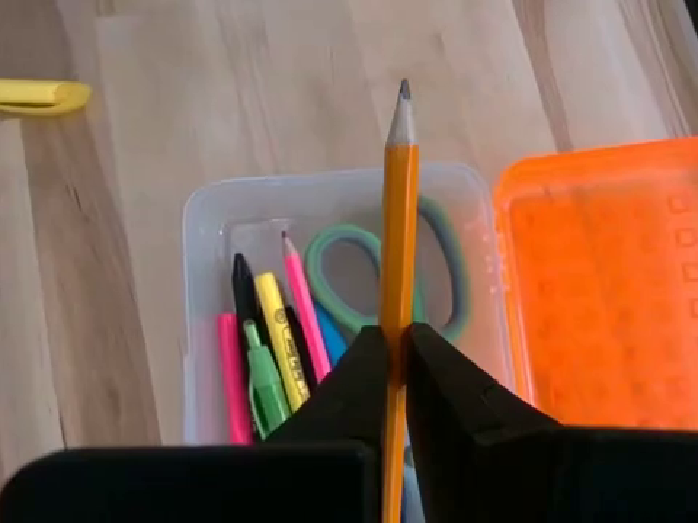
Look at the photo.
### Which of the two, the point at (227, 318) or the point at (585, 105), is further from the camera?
the point at (585, 105)

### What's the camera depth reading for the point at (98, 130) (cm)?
23.4 centimetres

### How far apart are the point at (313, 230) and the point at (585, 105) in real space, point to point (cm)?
15.9 centimetres

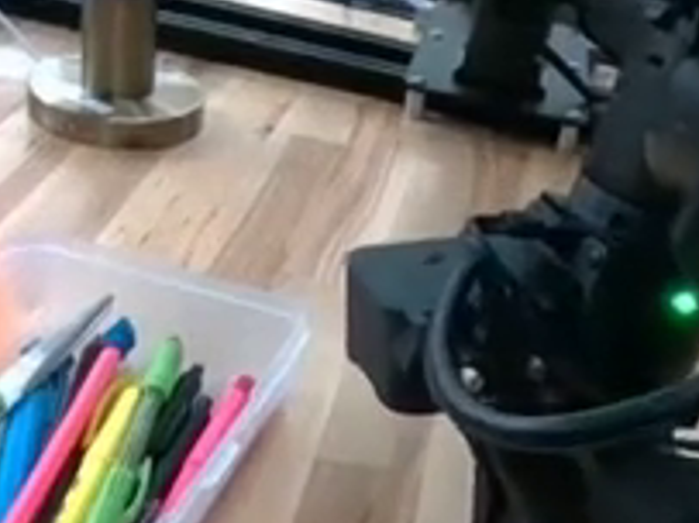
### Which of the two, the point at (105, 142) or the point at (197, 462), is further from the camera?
the point at (105, 142)

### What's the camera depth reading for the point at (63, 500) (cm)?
39.8 centimetres

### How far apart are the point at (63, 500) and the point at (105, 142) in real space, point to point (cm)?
30.9 centimetres

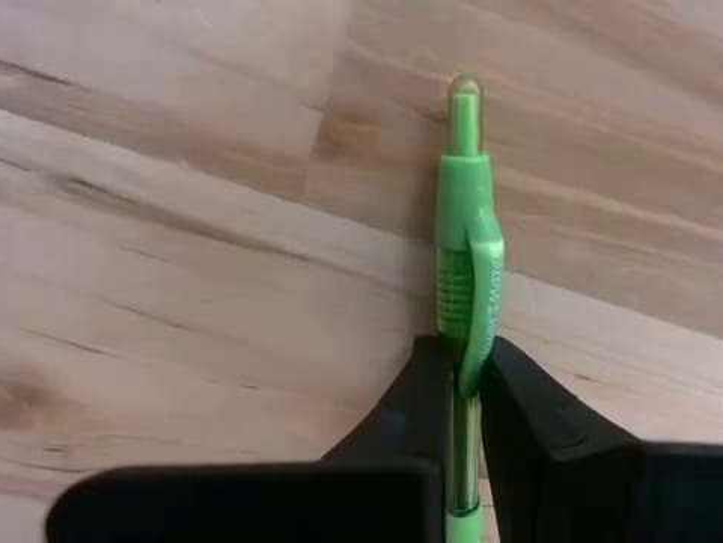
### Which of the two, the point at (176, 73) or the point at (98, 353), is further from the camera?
the point at (98, 353)

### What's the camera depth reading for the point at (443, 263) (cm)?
9.2 centimetres

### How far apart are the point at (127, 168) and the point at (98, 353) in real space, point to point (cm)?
4.1 centimetres

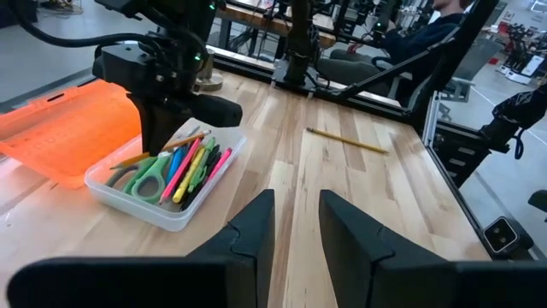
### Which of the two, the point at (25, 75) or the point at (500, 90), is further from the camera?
the point at (500, 90)

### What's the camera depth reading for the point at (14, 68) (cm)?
210.7 centimetres

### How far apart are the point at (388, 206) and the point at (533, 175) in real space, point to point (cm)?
367.6 centimetres

